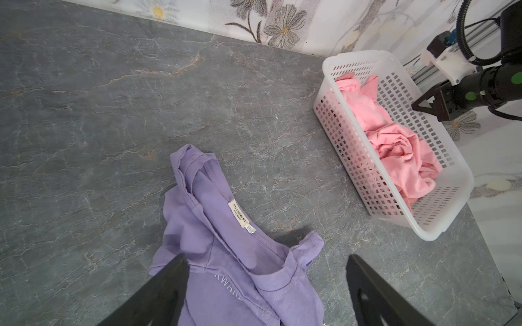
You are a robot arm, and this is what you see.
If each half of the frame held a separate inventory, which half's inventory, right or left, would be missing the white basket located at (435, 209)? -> left
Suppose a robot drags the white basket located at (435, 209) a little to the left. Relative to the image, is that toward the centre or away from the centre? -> toward the centre
